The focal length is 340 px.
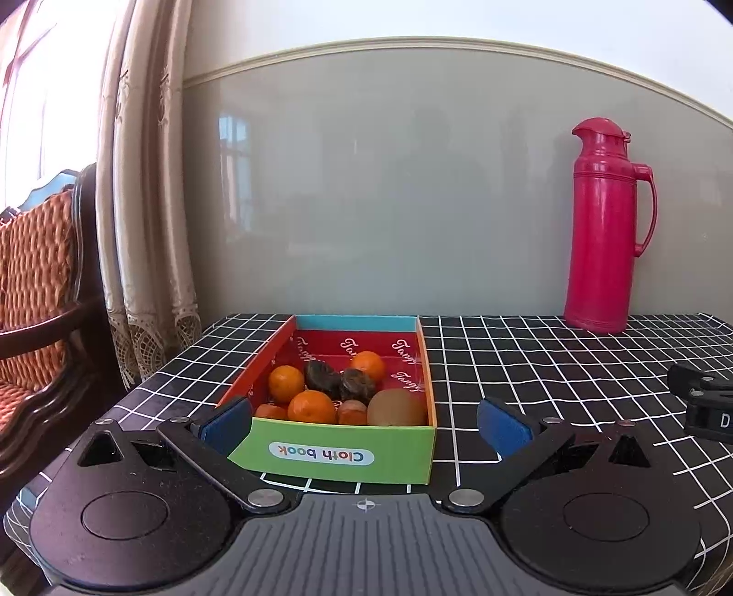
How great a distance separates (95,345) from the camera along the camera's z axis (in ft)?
1.956

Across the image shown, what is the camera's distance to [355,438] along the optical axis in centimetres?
22.6

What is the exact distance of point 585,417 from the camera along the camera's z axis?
0.978 feet

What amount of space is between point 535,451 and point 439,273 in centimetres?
58.7

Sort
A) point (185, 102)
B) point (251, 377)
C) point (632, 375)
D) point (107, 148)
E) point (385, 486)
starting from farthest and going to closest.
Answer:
point (185, 102)
point (107, 148)
point (632, 375)
point (251, 377)
point (385, 486)

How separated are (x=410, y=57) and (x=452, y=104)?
12.9 cm

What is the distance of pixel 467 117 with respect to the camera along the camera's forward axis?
545 mm

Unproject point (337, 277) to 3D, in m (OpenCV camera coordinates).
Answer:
(-0.055, -0.077, 0.670)

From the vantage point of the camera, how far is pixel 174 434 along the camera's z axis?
0.079 metres

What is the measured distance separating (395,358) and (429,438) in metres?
0.237

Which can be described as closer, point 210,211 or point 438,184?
point 438,184

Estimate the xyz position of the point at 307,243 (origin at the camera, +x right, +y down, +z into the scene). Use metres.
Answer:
(-0.116, -0.143, 0.658)

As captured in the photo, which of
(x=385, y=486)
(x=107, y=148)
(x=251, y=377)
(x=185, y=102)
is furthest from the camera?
(x=185, y=102)

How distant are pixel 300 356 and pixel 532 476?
0.418 metres

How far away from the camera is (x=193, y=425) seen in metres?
0.090

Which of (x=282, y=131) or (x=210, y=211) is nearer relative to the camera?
(x=282, y=131)

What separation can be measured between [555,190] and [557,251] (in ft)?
0.396

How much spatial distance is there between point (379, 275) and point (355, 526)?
0.616 metres

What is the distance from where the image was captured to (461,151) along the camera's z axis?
0.568m

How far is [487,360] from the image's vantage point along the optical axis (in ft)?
1.470

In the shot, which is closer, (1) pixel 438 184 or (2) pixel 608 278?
(2) pixel 608 278

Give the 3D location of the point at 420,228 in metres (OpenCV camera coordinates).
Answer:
(0.103, -0.165, 0.621)

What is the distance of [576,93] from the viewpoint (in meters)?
0.488
